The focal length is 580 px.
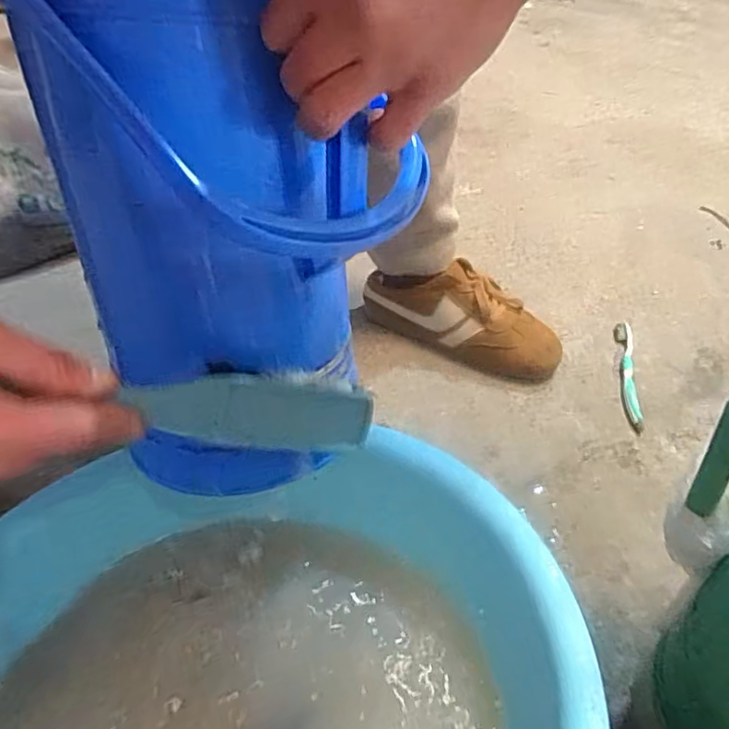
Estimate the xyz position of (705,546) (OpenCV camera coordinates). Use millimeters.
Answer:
(192, 102, 298)

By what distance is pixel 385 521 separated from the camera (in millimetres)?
440

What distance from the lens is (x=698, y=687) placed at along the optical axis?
31.7cm

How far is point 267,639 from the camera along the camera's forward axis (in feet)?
1.336

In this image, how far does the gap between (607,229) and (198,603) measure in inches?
32.68

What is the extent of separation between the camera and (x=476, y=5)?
0.239 m

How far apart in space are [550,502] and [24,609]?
39.5 centimetres

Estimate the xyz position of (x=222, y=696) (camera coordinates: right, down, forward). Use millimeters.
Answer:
(-80, 202, 382)

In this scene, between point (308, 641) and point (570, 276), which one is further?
point (570, 276)

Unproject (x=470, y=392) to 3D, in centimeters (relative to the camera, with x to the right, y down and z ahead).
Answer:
(12.6, 3.1, 64.5)

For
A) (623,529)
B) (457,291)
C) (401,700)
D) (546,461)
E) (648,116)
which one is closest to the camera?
(401,700)

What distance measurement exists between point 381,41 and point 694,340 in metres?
0.652

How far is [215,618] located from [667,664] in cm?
30.4

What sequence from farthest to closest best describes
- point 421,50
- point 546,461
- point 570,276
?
point 570,276, point 546,461, point 421,50

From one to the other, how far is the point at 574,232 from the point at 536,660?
2.435ft

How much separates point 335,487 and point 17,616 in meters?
0.196

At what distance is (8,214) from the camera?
2.514 ft

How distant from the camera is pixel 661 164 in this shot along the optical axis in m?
1.165

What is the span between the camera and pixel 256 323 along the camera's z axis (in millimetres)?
377

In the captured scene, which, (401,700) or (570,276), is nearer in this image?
(401,700)

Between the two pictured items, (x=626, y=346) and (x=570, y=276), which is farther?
(x=570, y=276)

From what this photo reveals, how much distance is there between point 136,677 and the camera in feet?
1.274

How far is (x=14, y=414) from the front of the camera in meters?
0.241
